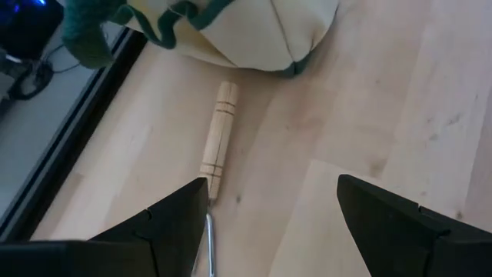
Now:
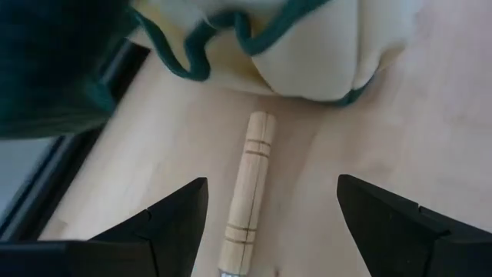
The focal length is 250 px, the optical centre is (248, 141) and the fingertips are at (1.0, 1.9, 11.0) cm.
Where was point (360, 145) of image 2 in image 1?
[304, 106]
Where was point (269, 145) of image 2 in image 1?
[234, 106]
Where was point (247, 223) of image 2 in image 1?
[214, 161]
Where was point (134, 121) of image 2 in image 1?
[135, 93]
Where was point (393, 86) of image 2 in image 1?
[332, 61]
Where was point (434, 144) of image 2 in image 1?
[358, 104]
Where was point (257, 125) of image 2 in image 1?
[223, 91]
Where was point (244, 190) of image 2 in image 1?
[214, 139]
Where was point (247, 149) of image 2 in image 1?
[216, 109]
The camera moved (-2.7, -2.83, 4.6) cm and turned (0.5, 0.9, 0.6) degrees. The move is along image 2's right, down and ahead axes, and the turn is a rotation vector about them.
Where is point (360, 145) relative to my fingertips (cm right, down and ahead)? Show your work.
In image 1: (304, 106)
Lens distortion: small
Without the rotation = (304, 106) rotated by (-0.5, -0.9, -0.6) degrees = (299, 108)
Disparity in x = 299 − 360 = -61 px
Pixels from centre = 299 − 248 = 51 px
Depth = (focal length × move right − pixels from centre × move ahead) ÷ disparity = (250 × (-2.7) − 51 × 4.6) ÷ (-61) = (-675 − 234.6) ÷ (-61) = -909.6 ÷ (-61) = 14.9 cm
Right of the camera = (x − centre x) × depth ÷ focal length = (360 − 248) × 14.9 ÷ 250 = 6.7 cm
Down from the camera = (y − centre y) × depth ÷ focal length = (145 − 141) × 14.9 ÷ 250 = 0.2 cm
From the fingertips = (right, down, depth) − fingertips = (6.7, 0.2, 14.9) − (1.0, 1.9, 11.0) = (5.7, -1.7, 3.9) cm
Is that point where the fingertips would close? no
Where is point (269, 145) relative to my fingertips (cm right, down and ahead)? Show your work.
In image 1: (234, 106)
Lens distortion: small
Without the rotation = (234, 106) rotated by (-0.5, -0.9, -0.6) degrees = (230, 108)
Disparity in x = 230 − 269 = -39 px
Pixels from centre = 230 − 248 = -18 px
Depth = (focal length × move right − pixels from centre × move ahead) ÷ disparity = (250 × (-2.7) − (-18) × 4.6) ÷ (-39) = (-675 − (-82.8)) ÷ (-39) = -592.2 ÷ (-39) = 15.2 cm
Right of the camera = (x − centre x) × depth ÷ focal length = (269 − 248) × 15.2 ÷ 250 = 1.3 cm
Down from the camera = (y − centre y) × depth ÷ focal length = (145 − 141) × 15.2 ÷ 250 = 0.2 cm
From the fingertips = (right, down, depth) − fingertips = (1.3, 0.2, 15.2) − (1.0, 1.9, 11.0) = (0.3, -1.7, 4.2) cm
Is that point where the fingertips would close? no
